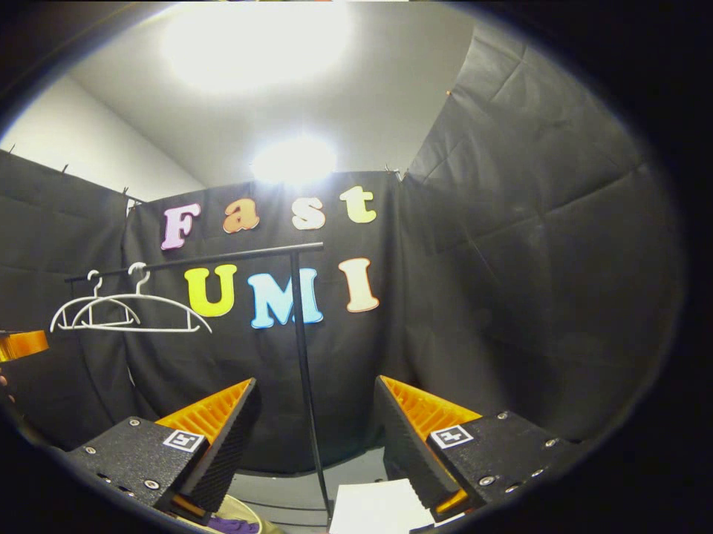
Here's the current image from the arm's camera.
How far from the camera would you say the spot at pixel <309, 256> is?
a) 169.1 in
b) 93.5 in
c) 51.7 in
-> c
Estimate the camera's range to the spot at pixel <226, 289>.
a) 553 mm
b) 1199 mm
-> b
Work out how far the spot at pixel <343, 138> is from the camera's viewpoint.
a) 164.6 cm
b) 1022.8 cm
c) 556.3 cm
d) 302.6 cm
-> d
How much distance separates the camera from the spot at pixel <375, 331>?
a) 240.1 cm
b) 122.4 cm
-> b
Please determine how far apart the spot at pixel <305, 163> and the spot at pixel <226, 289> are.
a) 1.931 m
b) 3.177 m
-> b
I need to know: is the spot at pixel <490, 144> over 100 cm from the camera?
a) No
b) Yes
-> a
